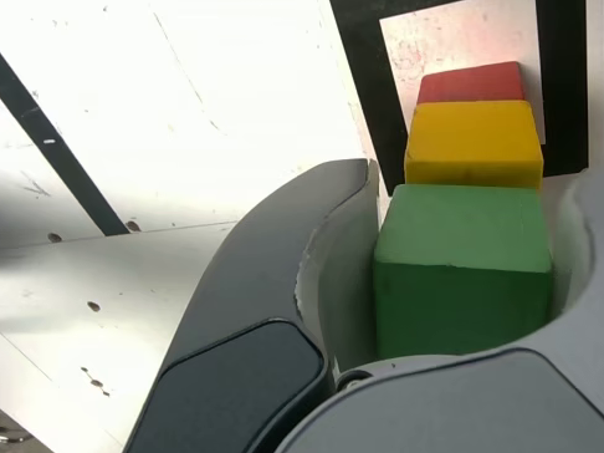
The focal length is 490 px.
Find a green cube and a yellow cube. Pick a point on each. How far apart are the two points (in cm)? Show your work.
Green cube: at (460, 253), depth ≈ 11.2 cm
Yellow cube: at (471, 143), depth ≈ 14.7 cm
Gap in the image plane ≈ 3.1 cm
Depth gap = 14.7 - 11.2 = 3.5 cm
Straight-line distance = sqrt(gap in the image plane^2 + depth gap^2) = sqrt(3.1^2 + 3.5^2) = 4.7 cm
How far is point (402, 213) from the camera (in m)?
0.126
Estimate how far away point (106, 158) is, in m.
0.269
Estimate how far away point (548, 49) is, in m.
0.196
